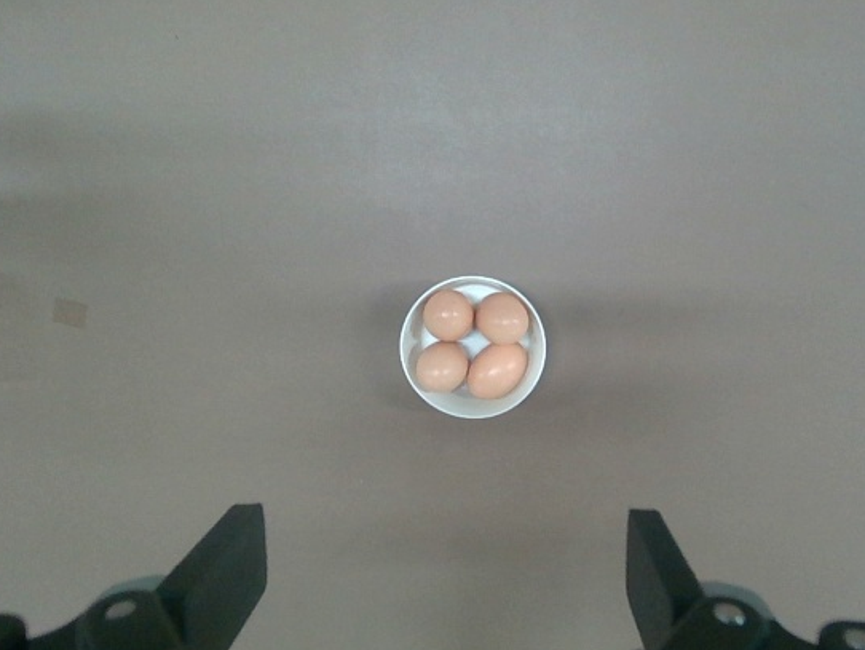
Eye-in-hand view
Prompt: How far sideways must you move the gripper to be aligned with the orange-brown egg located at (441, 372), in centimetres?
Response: 3 left

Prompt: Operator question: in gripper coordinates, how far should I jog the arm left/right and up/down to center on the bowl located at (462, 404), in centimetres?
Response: 1 left and 7 down

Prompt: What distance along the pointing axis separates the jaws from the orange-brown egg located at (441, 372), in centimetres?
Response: 33

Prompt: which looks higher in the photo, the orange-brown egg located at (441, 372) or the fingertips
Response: the orange-brown egg located at (441, 372)

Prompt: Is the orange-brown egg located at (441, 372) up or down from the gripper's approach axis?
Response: down

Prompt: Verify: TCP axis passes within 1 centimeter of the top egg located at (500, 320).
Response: no

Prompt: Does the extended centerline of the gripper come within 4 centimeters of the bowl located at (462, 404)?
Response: no

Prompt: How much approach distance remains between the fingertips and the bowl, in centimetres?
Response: 35

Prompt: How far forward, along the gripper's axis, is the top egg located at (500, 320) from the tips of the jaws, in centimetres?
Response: 33

